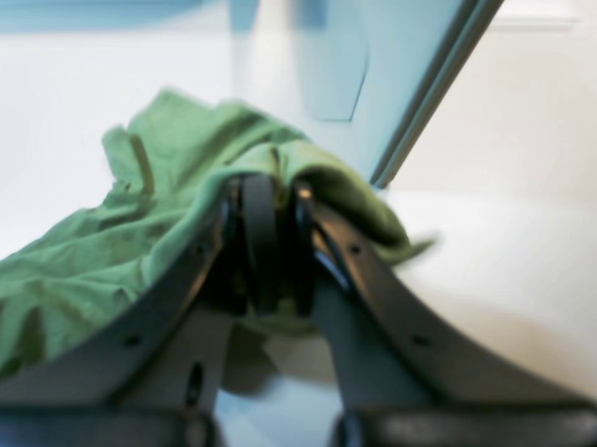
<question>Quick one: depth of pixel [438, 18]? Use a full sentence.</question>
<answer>From where the picture was taken, pixel [438, 18] is about 24.6 centimetres away.</answer>
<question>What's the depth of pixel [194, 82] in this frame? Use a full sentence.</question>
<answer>Pixel [194, 82] sits 45.1 centimetres from the camera.</answer>
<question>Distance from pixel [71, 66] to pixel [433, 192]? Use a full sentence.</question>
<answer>distance from pixel [433, 192] to pixel [71, 66] is roughly 49.5 centimetres</answer>
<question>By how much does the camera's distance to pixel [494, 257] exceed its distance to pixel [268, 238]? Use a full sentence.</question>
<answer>Pixel [494, 257] is more remote from the camera than pixel [268, 238] by 28.6 centimetres.</answer>
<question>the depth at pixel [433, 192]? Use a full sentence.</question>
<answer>The picture puts pixel [433, 192] at a depth of 41.1 centimetres.</answer>
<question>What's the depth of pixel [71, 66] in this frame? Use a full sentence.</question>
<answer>The camera is separated from pixel [71, 66] by 43.8 centimetres.</answer>
